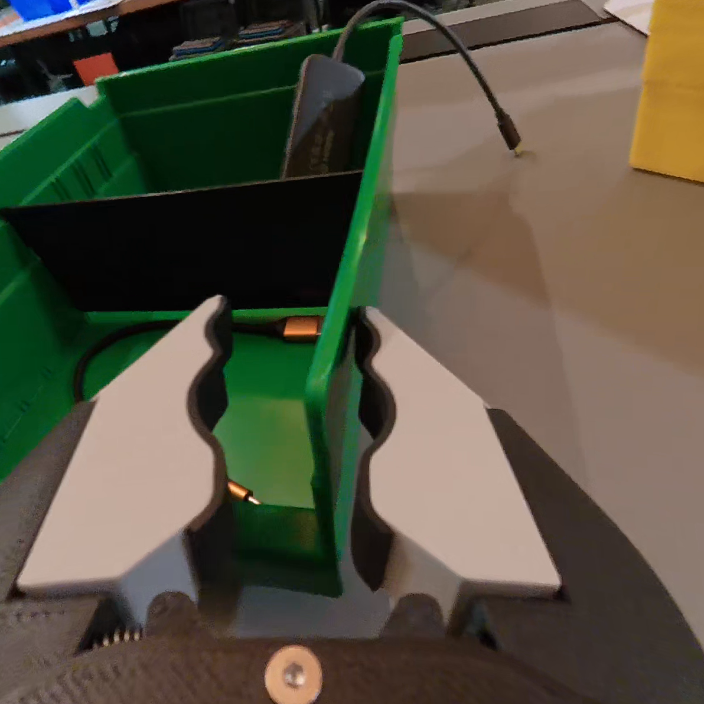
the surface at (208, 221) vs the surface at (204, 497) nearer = the surface at (204, 497)
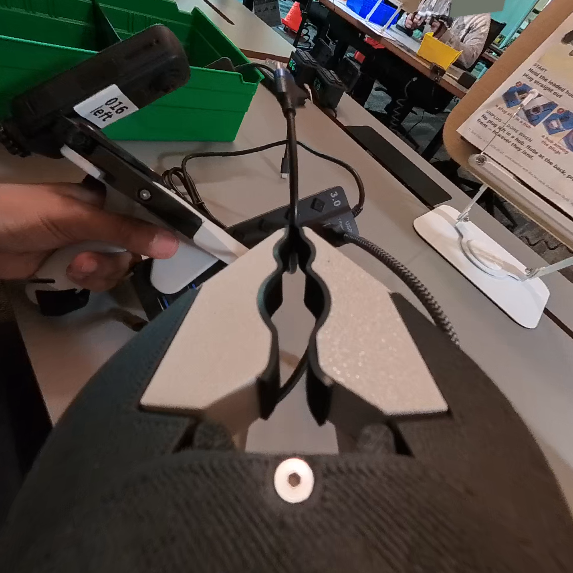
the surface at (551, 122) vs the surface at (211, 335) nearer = the surface at (211, 335)
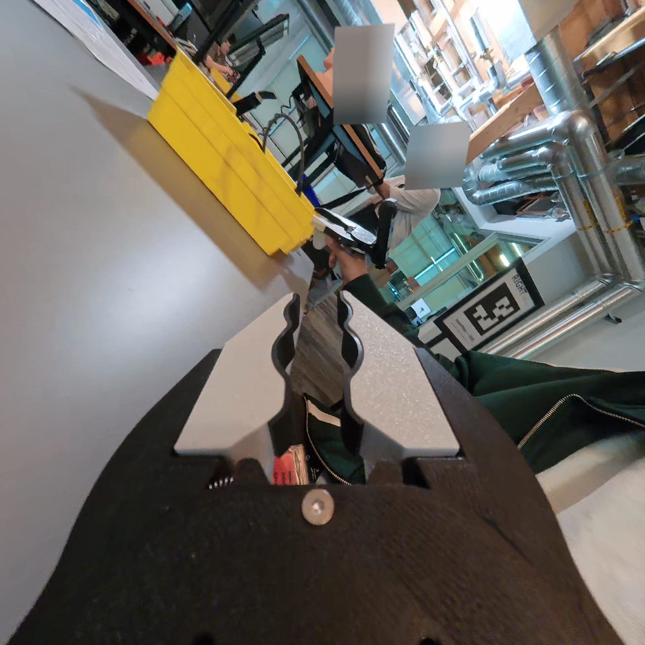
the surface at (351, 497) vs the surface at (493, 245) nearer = the surface at (351, 497)
